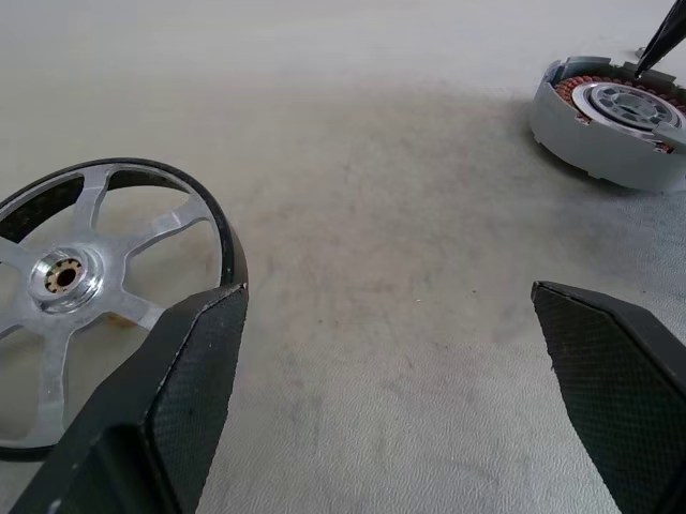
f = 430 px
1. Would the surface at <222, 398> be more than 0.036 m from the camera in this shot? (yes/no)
Yes.
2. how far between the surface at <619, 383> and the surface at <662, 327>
0.012 m.
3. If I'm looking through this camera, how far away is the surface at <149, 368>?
0.059 m.
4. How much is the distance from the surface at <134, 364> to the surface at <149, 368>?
0.003 m.
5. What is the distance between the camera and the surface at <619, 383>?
0.065 m.
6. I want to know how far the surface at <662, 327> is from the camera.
0.066 m.
